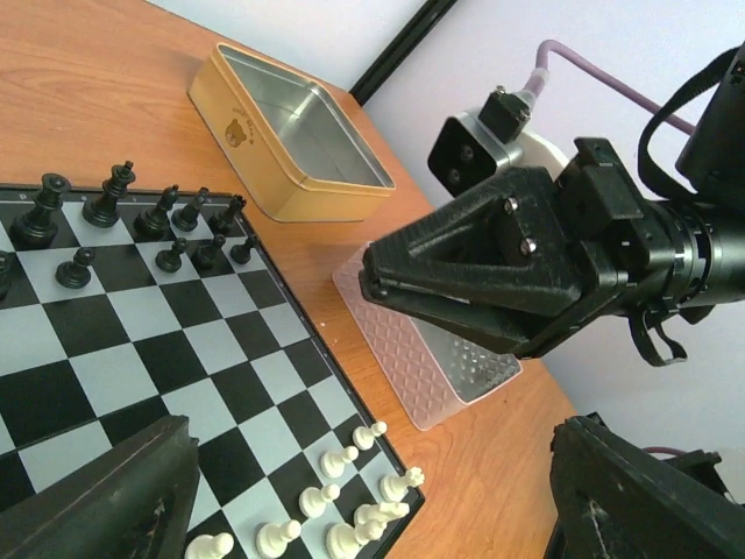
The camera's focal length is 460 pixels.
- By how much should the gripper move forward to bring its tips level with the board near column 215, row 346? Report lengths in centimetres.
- Roughly 16.0 centimetres.
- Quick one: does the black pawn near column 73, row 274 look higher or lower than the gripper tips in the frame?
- The black pawn near column 73, row 274 is higher in the frame.
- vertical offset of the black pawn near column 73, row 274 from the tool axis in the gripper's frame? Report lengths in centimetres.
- Move 2.1 centimetres down.
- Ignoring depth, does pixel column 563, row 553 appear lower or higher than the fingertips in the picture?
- In the picture, pixel column 563, row 553 appears lower than the fingertips.
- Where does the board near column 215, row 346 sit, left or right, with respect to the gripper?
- Left.
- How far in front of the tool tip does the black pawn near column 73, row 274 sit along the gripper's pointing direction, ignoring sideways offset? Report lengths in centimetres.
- The black pawn near column 73, row 274: 13.6 centimetres.
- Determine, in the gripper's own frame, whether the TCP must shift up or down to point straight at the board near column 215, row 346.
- The gripper should go down.
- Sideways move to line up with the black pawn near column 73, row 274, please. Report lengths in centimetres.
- For the black pawn near column 73, row 274: 15.3 centimetres left.
